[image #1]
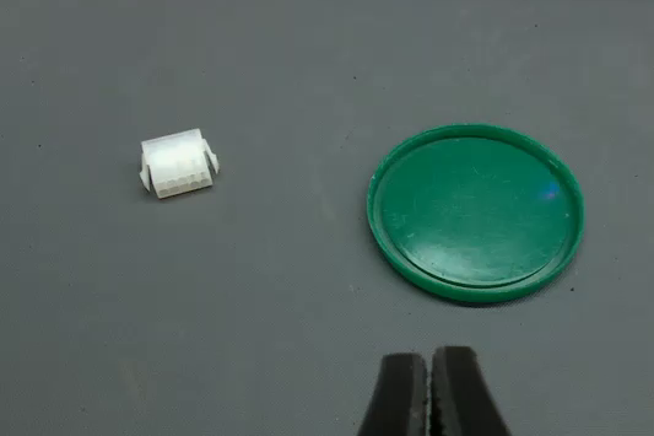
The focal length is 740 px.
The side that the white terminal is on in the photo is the left.
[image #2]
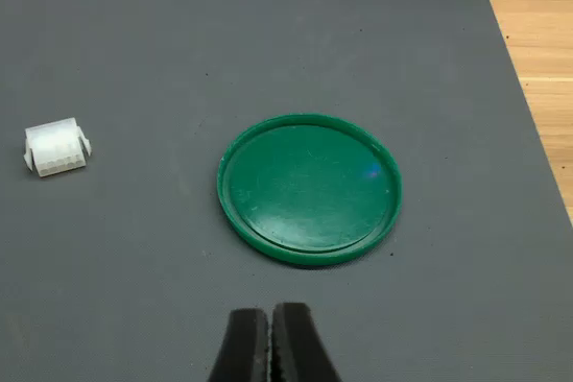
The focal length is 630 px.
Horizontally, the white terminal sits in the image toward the left.
